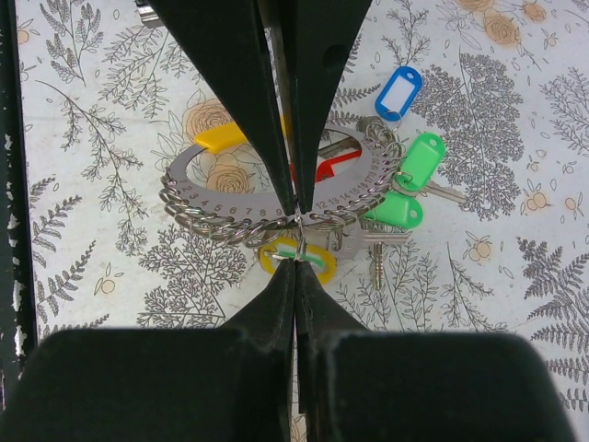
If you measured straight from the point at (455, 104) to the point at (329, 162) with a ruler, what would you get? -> 11.0 cm
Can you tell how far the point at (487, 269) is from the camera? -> 23.3 cm
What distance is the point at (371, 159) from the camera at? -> 21.2 cm
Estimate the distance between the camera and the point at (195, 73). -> 24.0 cm
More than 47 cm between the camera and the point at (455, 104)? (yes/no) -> No
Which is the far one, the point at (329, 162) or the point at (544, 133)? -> The point at (544, 133)
